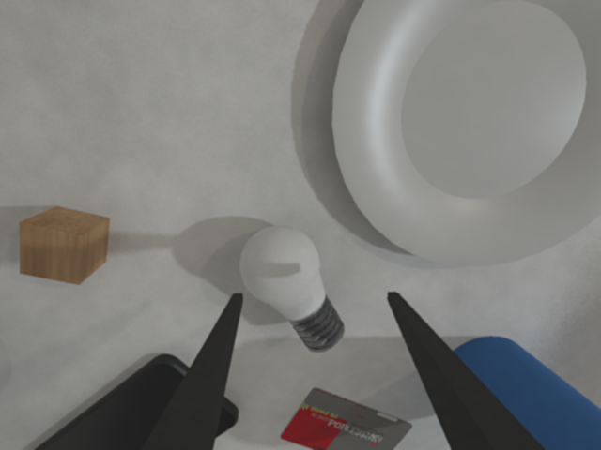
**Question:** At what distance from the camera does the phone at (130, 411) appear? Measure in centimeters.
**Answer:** 21.9 cm.

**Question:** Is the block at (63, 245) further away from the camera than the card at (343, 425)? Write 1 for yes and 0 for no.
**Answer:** 0

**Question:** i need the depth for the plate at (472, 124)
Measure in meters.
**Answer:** 0.170 m.

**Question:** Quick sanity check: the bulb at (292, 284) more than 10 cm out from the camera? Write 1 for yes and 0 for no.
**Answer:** 1

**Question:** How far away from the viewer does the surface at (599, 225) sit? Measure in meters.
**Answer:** 0.198 m.

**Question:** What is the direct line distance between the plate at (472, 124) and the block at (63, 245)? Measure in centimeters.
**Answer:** 21.2 cm.

